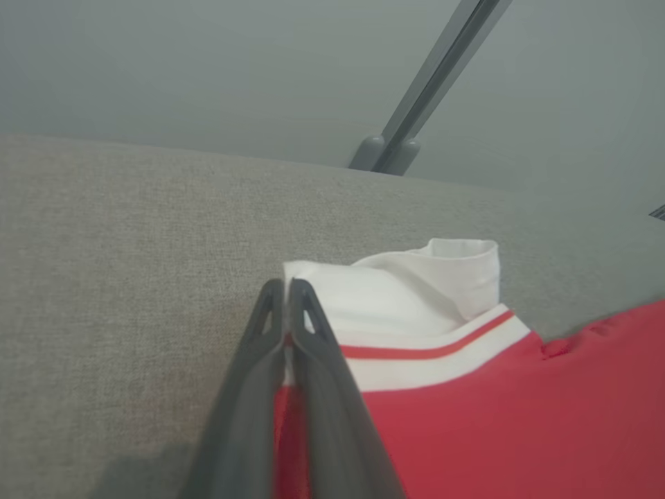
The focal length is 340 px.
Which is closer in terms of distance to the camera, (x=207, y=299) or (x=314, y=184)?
(x=207, y=299)

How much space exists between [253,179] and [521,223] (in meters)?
0.24

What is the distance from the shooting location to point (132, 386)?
103mm

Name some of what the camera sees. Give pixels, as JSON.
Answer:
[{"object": "garment", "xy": [543, 416]}]

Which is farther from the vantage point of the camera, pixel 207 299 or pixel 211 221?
pixel 211 221

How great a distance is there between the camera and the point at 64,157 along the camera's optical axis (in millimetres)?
151

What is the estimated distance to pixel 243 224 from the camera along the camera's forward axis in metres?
0.17

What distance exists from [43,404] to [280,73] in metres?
0.35

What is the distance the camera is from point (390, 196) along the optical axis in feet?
0.82

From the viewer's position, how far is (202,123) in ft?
1.22

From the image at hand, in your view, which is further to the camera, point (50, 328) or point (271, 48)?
point (271, 48)

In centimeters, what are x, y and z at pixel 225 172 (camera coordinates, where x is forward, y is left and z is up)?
(19.4, 6.2, 4.5)

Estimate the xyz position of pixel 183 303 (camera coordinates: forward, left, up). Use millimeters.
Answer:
(129, 60, -22)

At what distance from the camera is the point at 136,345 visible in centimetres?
11.2

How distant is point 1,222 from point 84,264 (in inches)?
1.47

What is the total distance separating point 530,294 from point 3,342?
0.28 m

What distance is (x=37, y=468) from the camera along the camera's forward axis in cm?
8.0

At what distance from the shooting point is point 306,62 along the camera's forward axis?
354mm
